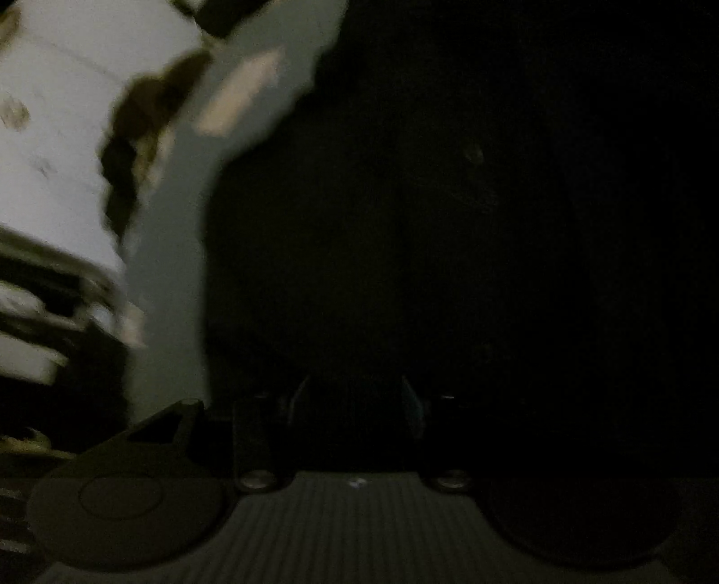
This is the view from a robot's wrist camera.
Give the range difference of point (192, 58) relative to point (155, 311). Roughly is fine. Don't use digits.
thirty-four centimetres
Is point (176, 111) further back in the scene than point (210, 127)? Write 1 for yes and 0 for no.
1
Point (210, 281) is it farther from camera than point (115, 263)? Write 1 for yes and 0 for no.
0
